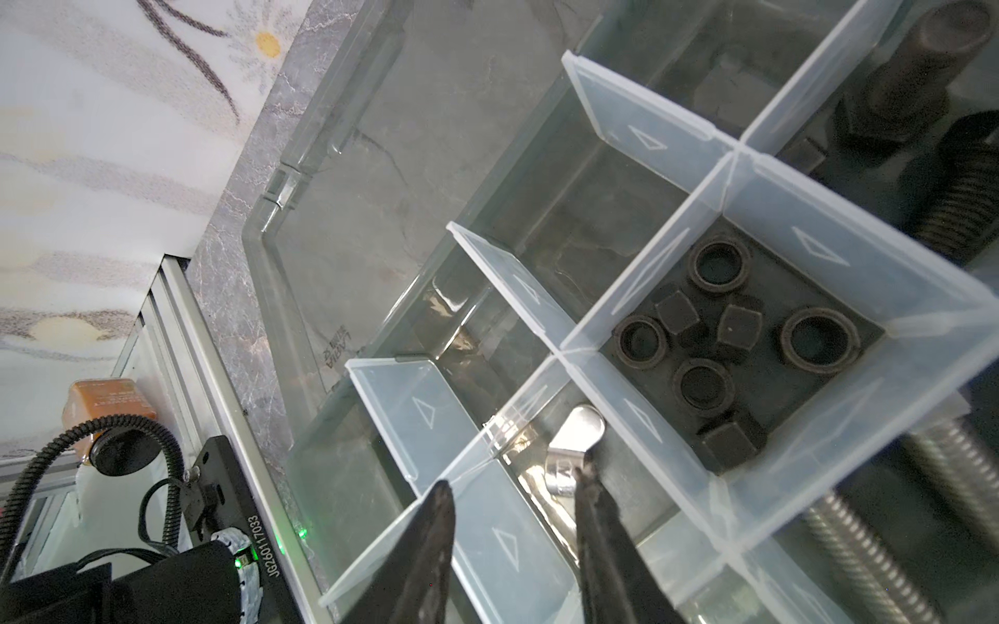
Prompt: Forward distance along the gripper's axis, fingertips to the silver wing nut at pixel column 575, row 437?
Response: 4 cm

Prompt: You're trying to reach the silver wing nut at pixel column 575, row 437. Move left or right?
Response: right

